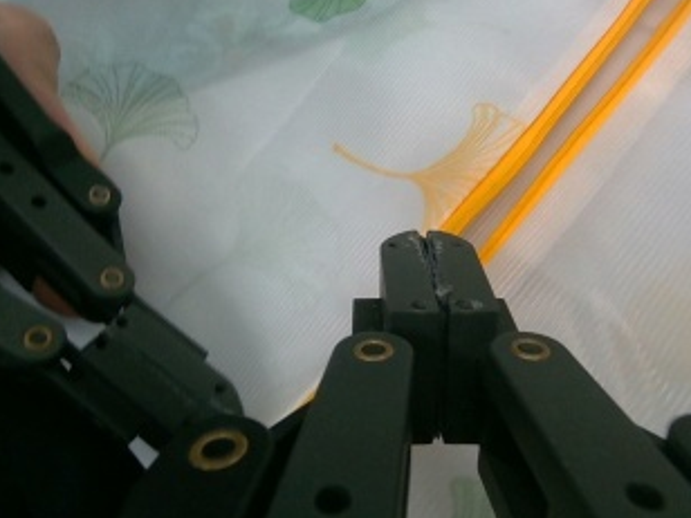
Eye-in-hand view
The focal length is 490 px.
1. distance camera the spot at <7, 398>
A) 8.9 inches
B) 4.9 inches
A
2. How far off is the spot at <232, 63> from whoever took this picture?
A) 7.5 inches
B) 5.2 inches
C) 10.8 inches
A
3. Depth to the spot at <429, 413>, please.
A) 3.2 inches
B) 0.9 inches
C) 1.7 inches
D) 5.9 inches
A
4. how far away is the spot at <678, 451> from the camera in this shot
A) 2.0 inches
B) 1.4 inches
A
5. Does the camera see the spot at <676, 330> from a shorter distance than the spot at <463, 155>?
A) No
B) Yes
B
